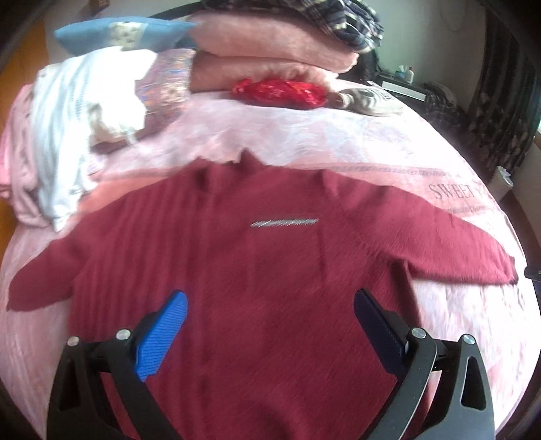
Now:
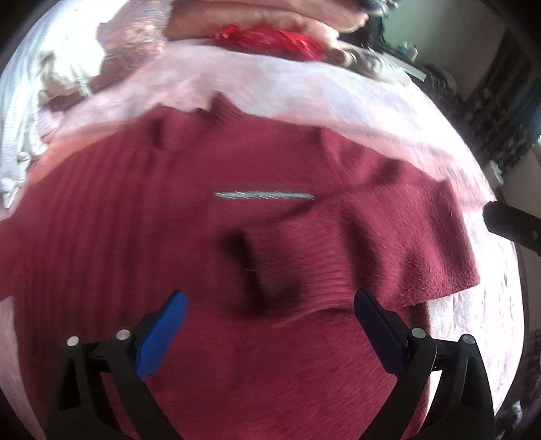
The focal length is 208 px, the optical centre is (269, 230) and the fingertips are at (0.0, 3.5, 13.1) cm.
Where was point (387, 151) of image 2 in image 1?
[378, 180]
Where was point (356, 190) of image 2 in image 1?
[350, 214]
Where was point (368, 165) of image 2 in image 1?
[360, 194]
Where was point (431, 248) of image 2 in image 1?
[423, 252]
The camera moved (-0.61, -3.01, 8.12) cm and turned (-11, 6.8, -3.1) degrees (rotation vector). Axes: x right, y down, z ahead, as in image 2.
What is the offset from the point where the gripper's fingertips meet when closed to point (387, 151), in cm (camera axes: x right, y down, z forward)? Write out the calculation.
Match in image 1: (378, 180)
Lens distortion: too large to triangulate
Estimated depth ~ 25.4 cm
Right of the camera ~ 17.3 cm
Down from the camera ~ -11.5 cm
Offset = (right, down, depth) - fingertips = (17.3, -11.5, 25.4) - (0.0, 3.5, 13.1) = (17.3, -15.0, 12.3) cm
Would the fingertips close on that exact spot? no
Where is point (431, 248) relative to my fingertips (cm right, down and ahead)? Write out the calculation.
Match in image 1: (423, 252)
Lens distortion: too large to triangulate
Estimated depth ~ 17.2 cm
Right of the camera ~ 17.3 cm
Down from the camera ~ 2.0 cm
Offset = (right, down, depth) - fingertips = (17.3, 2.0, 17.2) - (0.0, 3.5, 13.1) = (17.3, -1.5, 4.1) cm
Would the fingertips close on that exact spot? no
